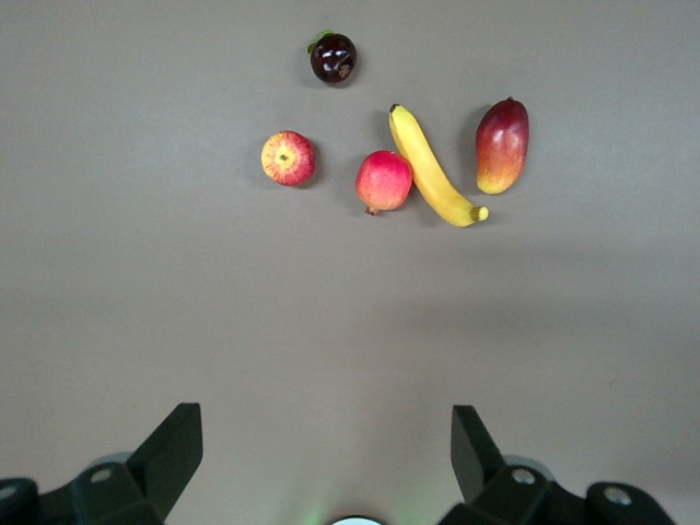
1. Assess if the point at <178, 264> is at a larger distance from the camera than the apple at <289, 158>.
yep
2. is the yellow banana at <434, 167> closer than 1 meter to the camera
yep
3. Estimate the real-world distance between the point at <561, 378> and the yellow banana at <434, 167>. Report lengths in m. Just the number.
0.38
